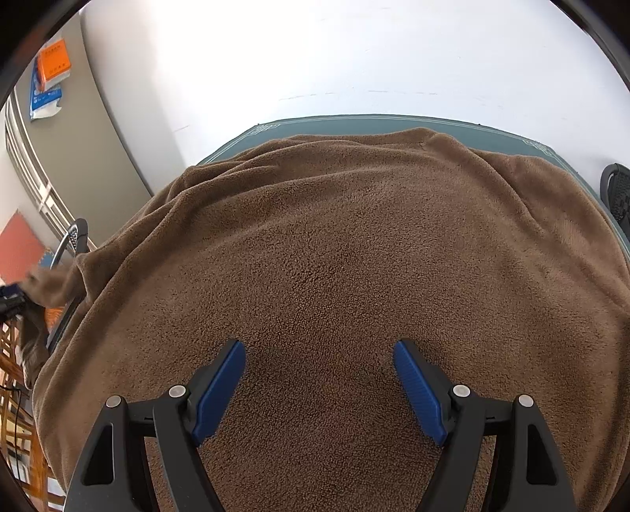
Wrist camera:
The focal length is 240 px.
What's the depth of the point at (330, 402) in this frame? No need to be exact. 10 centimetres
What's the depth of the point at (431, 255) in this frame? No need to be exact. 13 centimetres
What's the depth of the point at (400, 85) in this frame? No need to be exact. 39 centimetres
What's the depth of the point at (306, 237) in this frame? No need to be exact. 16 centimetres
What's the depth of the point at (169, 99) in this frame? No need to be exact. 52 centimetres
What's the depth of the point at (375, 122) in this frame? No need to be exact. 41 centimetres
